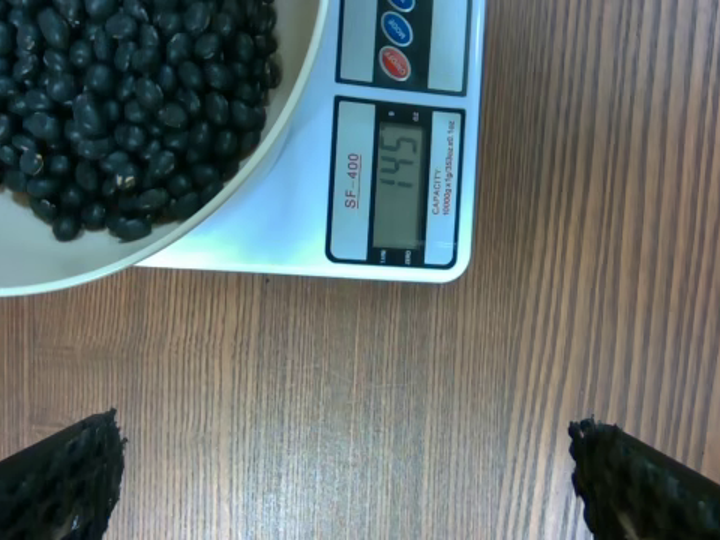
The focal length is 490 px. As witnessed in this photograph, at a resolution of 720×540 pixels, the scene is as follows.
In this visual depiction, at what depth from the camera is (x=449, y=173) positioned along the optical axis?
204mm

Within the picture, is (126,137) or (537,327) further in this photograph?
(537,327)

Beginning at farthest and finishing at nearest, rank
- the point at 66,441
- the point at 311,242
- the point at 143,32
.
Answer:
1. the point at 311,242
2. the point at 143,32
3. the point at 66,441

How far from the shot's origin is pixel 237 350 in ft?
0.717

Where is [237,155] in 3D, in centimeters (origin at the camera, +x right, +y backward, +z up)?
(-4.3, -17.0, 4.0)

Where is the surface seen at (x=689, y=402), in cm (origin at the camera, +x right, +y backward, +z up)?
(15.5, -22.7, -6.3)

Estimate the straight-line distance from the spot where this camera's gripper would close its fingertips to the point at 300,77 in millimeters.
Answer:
84

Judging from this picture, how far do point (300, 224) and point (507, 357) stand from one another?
0.112 metres

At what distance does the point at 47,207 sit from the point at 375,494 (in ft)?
0.587

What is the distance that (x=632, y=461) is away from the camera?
0.081 m

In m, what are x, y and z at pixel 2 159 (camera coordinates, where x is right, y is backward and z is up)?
(-0.123, -0.166, 0.038)

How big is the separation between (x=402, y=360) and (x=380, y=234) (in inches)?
2.38

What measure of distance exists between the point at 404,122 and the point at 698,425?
197mm

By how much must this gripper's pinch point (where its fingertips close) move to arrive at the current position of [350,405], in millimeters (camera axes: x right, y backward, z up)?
(-3, -126, -28)

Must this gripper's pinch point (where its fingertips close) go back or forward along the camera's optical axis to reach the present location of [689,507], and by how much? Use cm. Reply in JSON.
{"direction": "back", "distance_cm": 2.8}

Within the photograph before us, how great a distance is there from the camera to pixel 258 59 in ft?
0.559

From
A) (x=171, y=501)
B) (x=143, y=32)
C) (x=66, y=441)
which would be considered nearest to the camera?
(x=66, y=441)

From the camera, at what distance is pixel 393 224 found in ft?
0.662

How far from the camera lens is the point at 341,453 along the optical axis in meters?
0.222

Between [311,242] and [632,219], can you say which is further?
[632,219]

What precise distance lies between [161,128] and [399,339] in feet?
0.426

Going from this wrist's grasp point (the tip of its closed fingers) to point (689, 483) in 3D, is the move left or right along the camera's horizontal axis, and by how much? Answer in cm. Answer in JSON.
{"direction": "right", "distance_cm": 4.8}

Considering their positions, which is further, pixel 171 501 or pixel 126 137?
pixel 171 501

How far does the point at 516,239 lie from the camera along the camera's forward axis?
0.222m

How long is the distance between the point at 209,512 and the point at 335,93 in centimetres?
19.3

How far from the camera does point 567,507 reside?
0.227 m

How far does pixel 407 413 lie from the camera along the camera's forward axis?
223mm
